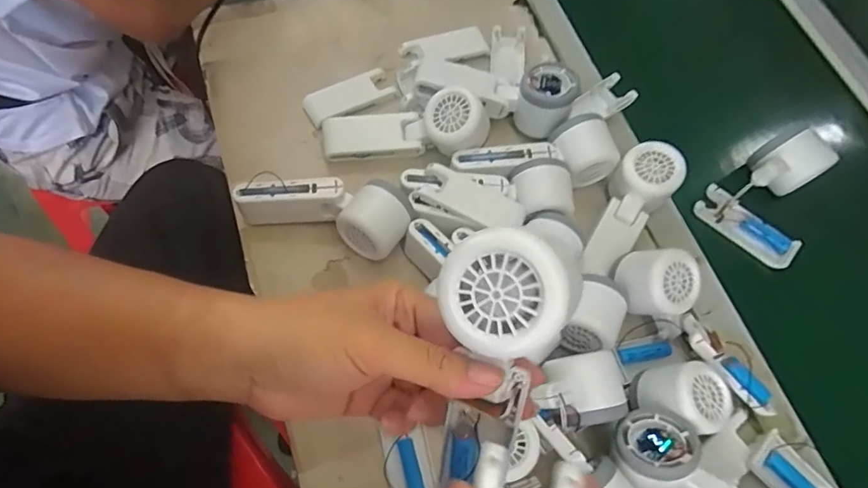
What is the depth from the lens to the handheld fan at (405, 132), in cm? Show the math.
Edge pixels: (323, 152), (486, 110)
Real size across the view ~ 17.3 cm
Size in pixels = sqrt((486 - 323)**2 + (152 - 110)**2) = 168 px
Focal length ~ 490 px
Distance = focal length * real size / size in pixels = 490 * 17.3 / 168 = 50.5 cm
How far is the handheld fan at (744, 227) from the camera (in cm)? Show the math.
Edge pixels: (815, 130), (735, 244)
Real size across the view ~ 14.2 cm
Size in pixels = sqrt((815 - 735)**2 + (244 - 130)**2) = 139 px
Distance = focal length * real size / size in pixels = 490 * 14.2 / 139 = 50.1 cm
